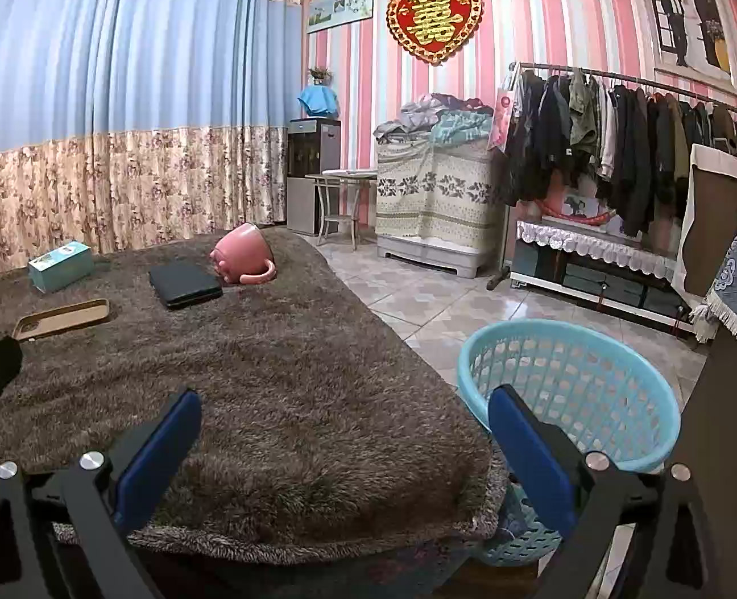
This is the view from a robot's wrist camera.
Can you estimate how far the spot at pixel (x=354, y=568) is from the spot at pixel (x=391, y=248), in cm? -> 222.6 cm.
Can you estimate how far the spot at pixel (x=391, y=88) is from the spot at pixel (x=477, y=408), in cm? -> 282.1 cm.
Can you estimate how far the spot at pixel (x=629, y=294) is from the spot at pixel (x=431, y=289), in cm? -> 118.0 cm.
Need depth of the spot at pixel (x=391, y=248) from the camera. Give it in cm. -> 235.8 cm.
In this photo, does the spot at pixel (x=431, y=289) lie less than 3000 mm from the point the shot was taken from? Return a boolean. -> True
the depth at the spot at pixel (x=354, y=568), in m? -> 0.207 m.
